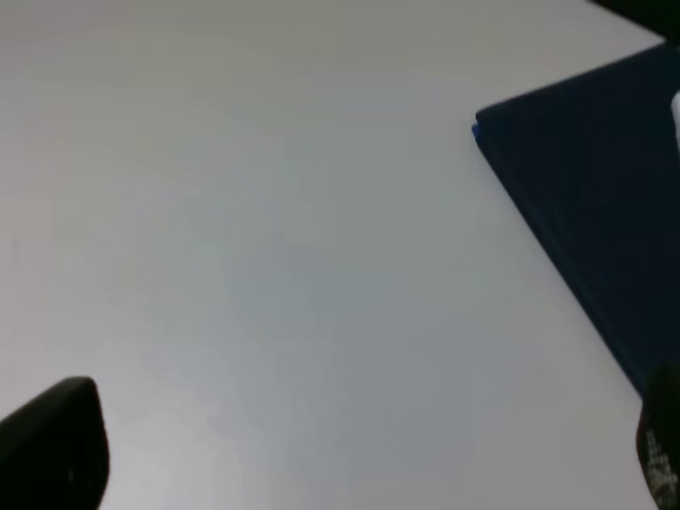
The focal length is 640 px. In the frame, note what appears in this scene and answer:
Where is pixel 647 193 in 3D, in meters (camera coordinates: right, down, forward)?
(0.191, -0.036, 0.404)

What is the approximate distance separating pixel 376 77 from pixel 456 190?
0.116 metres

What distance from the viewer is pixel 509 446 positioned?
34.3 centimetres

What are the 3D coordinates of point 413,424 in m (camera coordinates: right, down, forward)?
(0.041, 0.094, 0.351)

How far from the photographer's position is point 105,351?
15.06 inches

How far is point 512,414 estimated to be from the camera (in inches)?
13.84

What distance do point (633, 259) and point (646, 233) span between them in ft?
0.069

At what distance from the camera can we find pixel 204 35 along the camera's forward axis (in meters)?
0.515

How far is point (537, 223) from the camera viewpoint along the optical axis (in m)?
0.404

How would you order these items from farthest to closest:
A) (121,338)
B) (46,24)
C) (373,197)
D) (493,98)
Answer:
(46,24), (493,98), (373,197), (121,338)

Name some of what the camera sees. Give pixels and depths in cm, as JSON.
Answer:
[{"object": "notebook", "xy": [595, 201], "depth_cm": 40.4}]

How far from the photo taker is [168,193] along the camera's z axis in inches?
17.26

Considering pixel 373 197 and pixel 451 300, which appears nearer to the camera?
pixel 451 300

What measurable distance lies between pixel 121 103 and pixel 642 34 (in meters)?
0.392

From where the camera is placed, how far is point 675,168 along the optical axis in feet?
1.355

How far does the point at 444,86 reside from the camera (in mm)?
474

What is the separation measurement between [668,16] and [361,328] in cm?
33.2

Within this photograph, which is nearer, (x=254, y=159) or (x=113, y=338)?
(x=113, y=338)
